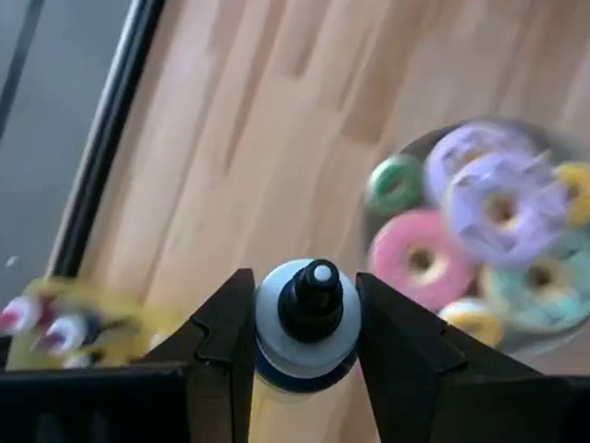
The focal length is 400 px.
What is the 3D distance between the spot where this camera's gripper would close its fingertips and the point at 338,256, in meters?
0.27

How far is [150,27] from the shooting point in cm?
43.7

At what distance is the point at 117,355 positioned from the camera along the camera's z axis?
1.407ft

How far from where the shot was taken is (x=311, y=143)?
1.274 ft

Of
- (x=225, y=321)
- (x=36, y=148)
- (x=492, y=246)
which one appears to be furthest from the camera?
(x=36, y=148)

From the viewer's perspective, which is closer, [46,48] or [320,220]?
[320,220]

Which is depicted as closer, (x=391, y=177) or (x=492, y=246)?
(x=492, y=246)

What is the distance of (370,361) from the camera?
3.54 inches

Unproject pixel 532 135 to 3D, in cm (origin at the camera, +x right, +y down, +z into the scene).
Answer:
(19.9, -7.1, 33.8)

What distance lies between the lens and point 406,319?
0.258 feet

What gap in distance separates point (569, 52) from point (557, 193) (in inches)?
5.65

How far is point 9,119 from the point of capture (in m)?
1.61

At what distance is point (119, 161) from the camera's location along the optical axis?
1.457 feet

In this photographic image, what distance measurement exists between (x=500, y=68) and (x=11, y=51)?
1.96m

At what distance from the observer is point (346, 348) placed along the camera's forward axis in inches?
3.65

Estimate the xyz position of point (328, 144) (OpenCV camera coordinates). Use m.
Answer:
(0.032, -0.073, 0.384)

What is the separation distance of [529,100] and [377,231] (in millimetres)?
169

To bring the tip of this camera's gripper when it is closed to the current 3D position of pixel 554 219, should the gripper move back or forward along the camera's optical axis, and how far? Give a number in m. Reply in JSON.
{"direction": "forward", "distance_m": 0.167}

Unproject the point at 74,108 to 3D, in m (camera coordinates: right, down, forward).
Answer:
(-0.866, -0.441, 1.524)

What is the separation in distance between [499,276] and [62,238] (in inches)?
17.53

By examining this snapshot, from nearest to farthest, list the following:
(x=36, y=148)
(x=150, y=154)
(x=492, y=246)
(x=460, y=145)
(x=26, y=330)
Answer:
1. (x=492, y=246)
2. (x=460, y=145)
3. (x=26, y=330)
4. (x=150, y=154)
5. (x=36, y=148)

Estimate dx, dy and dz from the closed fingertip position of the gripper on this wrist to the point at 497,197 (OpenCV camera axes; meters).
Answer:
(0.137, -0.037, 0.177)

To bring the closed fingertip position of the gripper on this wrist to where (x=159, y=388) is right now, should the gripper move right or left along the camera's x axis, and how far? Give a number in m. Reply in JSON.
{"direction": "left", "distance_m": 0.018}

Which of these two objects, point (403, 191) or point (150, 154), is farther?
point (150, 154)

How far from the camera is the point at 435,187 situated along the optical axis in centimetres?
32.6

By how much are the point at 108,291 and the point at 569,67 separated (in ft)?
1.62

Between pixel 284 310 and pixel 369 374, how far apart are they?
0.02m
